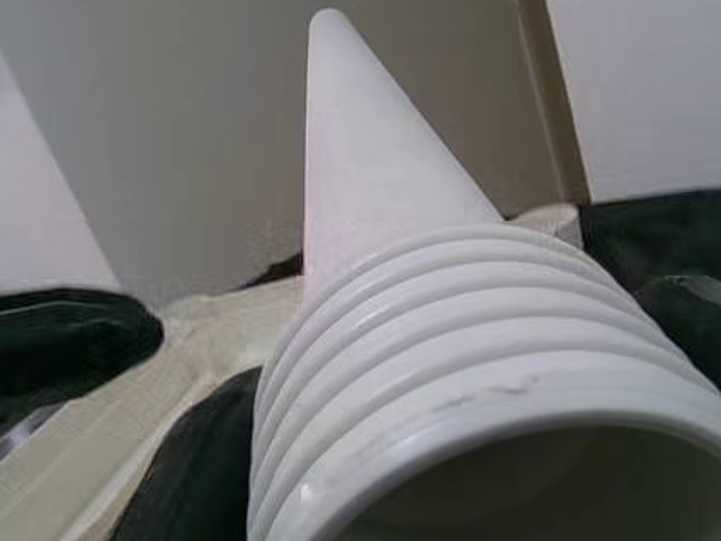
Measure the straight-line distance from the spot at pixel (208, 538) to the spot at pixel (611, 300).
(a) 4 cm (b) 14 cm (c) 26 cm (d) 8 cm
a
Under 20 cm from the camera, the spot at pixel (261, 424)?
(a) Yes (b) No
a
what is distance of the spot at pixel (546, 417) to the camera
(a) 16 cm (b) 5 cm (c) 29 cm (d) 9 cm
b
